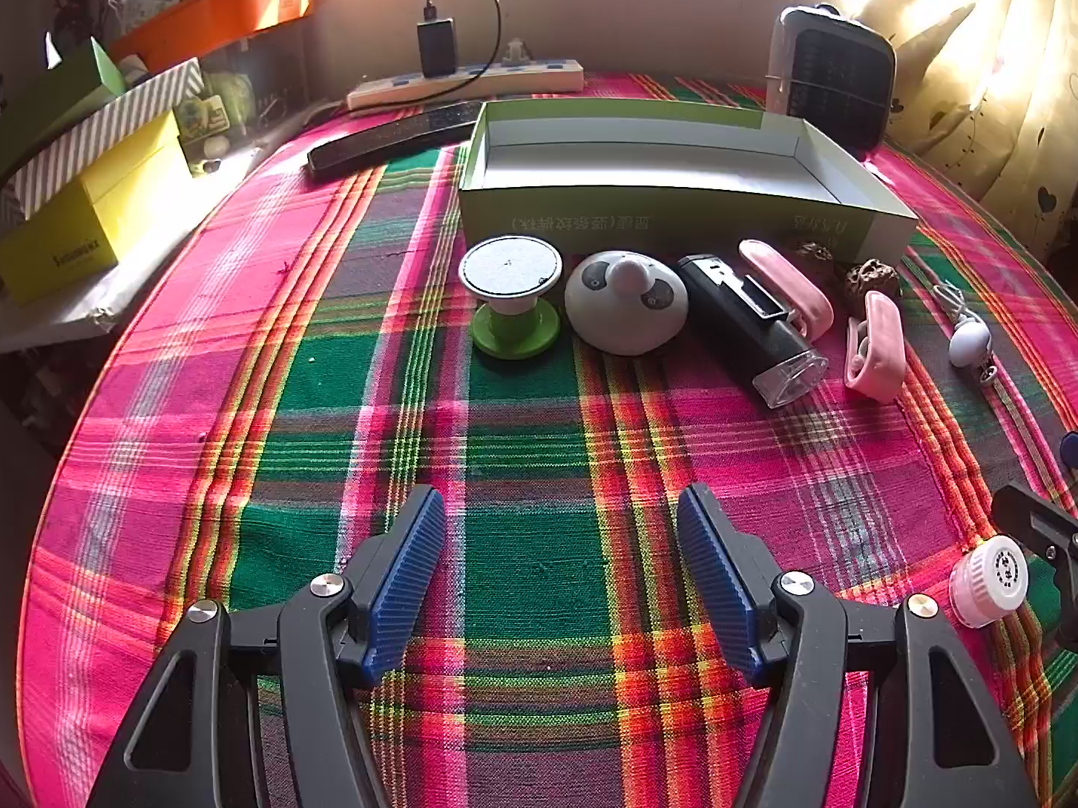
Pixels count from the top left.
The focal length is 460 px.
Pushing the power strip to the green-edged white cardboard box @ (579, 172) moves it, in depth from the camera, closer
Pushing the power strip to the white round gadget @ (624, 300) moves it, in depth from the camera, closer
Considering only the image's vertical axis, the way the green-edged white cardboard box @ (579, 172) lies from the white round gadget is up.
The white round gadget is the target; the vertical direction the power strip needs to travel in the image is down.
